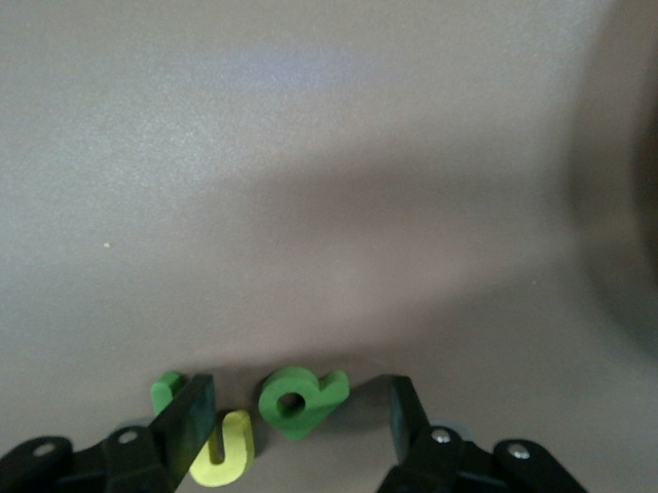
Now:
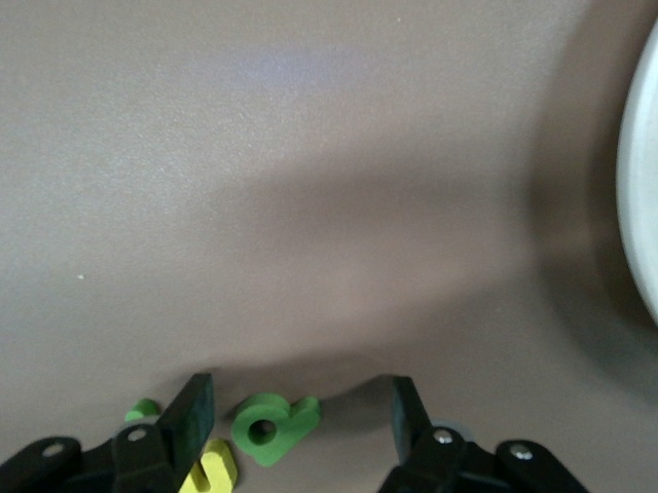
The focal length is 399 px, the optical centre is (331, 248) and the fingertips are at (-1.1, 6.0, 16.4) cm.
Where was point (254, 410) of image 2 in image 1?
[282, 382]
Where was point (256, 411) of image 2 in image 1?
[284, 383]
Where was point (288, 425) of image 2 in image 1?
[316, 399]
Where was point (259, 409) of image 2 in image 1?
[287, 381]
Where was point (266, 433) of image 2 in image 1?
[293, 407]
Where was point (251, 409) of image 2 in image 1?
[279, 381]
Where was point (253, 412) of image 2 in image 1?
[281, 384]
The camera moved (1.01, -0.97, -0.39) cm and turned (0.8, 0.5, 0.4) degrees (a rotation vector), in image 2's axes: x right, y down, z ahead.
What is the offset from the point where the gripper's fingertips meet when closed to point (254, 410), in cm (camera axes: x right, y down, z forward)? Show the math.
Match in image 1: (282, 382)
Lens distortion: small
Without the rotation = (282, 382) rotated by (-0.8, -0.5, -0.4) degrees = (279, 389)
Disparity in x = 279 - 254 = 25 px
Pixels from centre = 279 - 331 = -52 px
Depth = (focal length × move right - pixels from centre × move ahead) / disparity = (399 × 1.01 - (-52) × (-0.39)) / 25 = (402.99 - 20.28) / 25 = 382.71 / 25 = 15.3 cm
Right of the camera = (x - centre x) × depth / focal length = (254 - 331) × 15.3 / 399 = -3.0 cm
Down from the camera = (y - centre y) × depth / focal length = (410 - 248) × 15.3 / 399 = 6.2 cm
Offset = (right, down, depth) - fingertips = (-3.0, 6.2, 15.3) - (-1.1, 6.0, 16.4) = (-1.9, 0.2, -1.1) cm
If I closed now, would that point be between the fingertips? yes
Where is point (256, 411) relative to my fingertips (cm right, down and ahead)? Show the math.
Match in image 1: (284, 383)
Lens distortion: small
Without the rotation = (284, 383) rotated by (-0.8, -0.5, -0.4) degrees = (281, 390)
Disparity in x = 281 - 256 = 25 px
Pixels from centre = 281 - 331 = -50 px
Depth = (focal length × move right - pixels from centre × move ahead) / disparity = (399 × 1.01 - (-50) × (-0.39)) / 25 = (402.99 - 19.5) / 25 = 383.49 / 25 = 15.3 cm
Right of the camera = (x - centre x) × depth / focal length = (256 - 331) × 15.3 / 399 = -2.9 cm
Down from the camera = (y - centre y) × depth / focal length = (411 - 248) × 15.3 / 399 = 6.3 cm
Offset = (right, down, depth) - fingertips = (-2.9, 6.3, 15.3) - (-1.1, 6.0, 16.4) = (-1.8, 0.3, -1.1) cm
If I closed now, would that point be between the fingertips? yes
